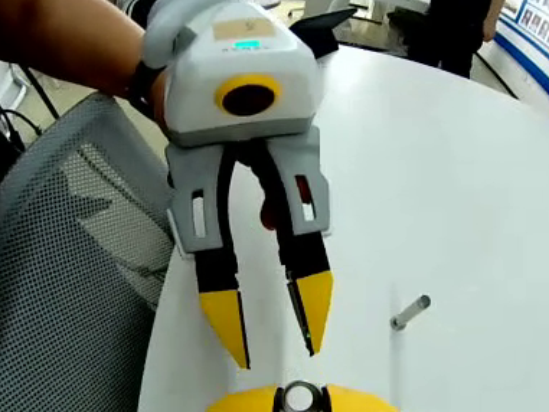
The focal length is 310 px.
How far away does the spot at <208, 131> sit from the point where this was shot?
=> 0.147 meters
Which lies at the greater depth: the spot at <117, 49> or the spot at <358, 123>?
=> The spot at <358, 123>
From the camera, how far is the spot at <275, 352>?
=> 0.239 meters
